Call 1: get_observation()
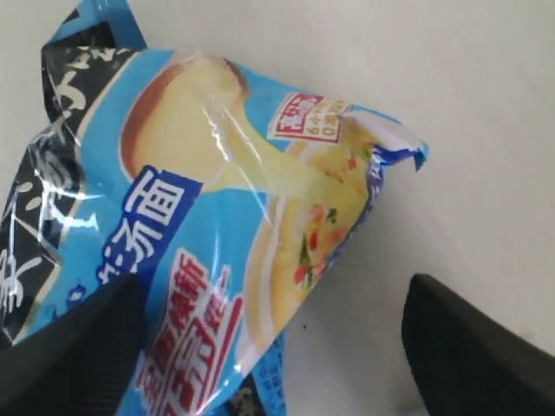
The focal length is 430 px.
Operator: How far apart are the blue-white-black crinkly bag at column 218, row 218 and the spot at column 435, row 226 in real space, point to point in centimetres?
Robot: 8.3 centimeters
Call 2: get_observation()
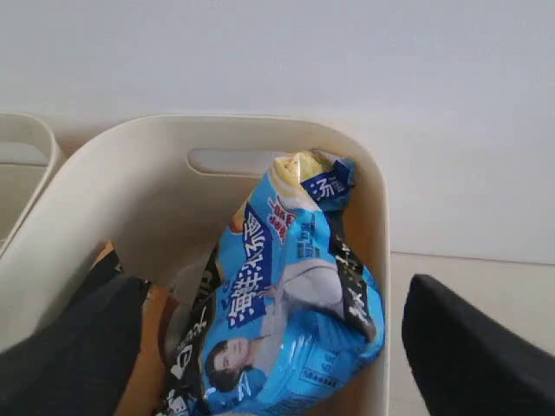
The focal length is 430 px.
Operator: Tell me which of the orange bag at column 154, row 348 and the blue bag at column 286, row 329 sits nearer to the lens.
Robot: the blue bag
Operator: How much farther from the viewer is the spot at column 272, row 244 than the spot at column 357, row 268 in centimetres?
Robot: 3.9 centimeters
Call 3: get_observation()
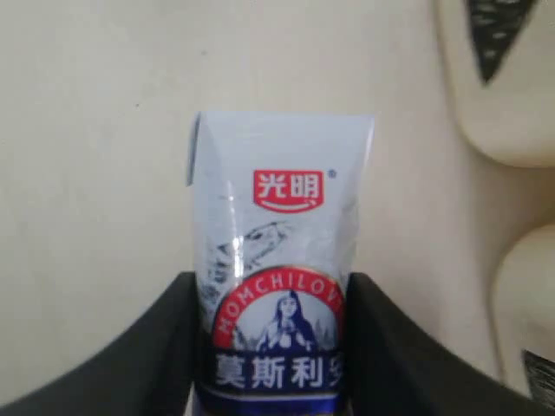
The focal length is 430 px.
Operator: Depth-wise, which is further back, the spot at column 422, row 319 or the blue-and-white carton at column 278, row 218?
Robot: the spot at column 422, row 319
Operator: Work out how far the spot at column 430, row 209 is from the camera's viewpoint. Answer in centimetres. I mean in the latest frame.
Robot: 25.2 centimeters
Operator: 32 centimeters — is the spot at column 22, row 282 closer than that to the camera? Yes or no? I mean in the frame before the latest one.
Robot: yes
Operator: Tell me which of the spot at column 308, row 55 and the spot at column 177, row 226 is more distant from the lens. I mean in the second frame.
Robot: the spot at column 177, row 226
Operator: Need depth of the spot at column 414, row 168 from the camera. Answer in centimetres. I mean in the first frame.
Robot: 15.6 centimeters
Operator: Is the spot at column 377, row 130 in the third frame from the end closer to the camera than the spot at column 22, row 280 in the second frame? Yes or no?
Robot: yes
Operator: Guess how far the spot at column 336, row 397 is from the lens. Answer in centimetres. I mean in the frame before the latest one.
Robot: 17.6 centimeters
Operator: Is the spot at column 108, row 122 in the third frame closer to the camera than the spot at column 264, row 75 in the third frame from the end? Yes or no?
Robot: no
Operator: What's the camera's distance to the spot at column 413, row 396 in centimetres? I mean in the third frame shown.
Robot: 6.7 centimeters
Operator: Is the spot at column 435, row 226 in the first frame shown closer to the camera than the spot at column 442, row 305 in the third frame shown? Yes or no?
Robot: yes
